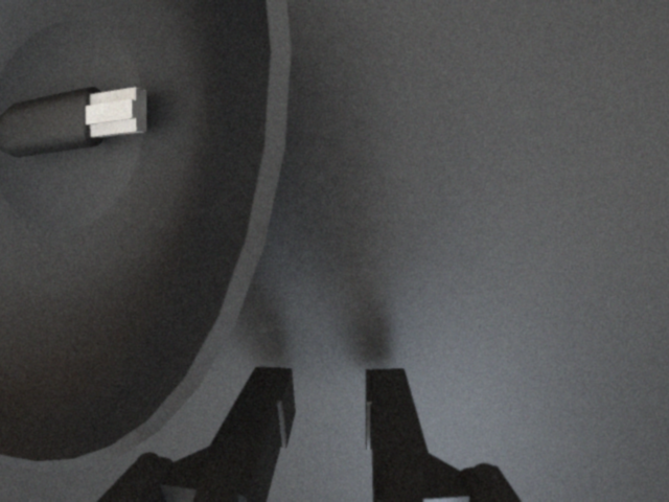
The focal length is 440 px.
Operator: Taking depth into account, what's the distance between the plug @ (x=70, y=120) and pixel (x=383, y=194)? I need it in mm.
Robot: 89 mm.
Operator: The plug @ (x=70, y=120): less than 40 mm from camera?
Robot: No.
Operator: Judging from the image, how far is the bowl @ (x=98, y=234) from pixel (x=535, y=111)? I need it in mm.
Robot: 133 mm.
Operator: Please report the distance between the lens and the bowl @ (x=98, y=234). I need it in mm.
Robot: 121 mm.
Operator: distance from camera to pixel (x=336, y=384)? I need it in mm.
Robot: 132 mm.
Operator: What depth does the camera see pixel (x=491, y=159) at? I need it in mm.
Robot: 114 mm.
